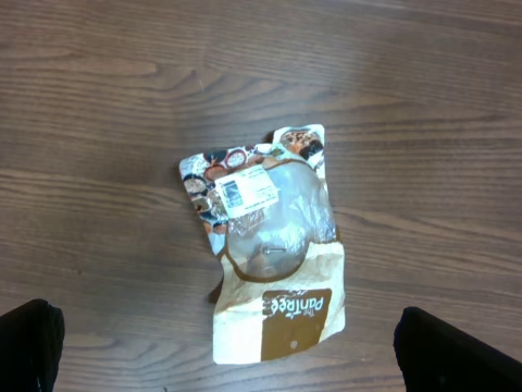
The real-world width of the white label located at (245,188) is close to 5 centimetres.
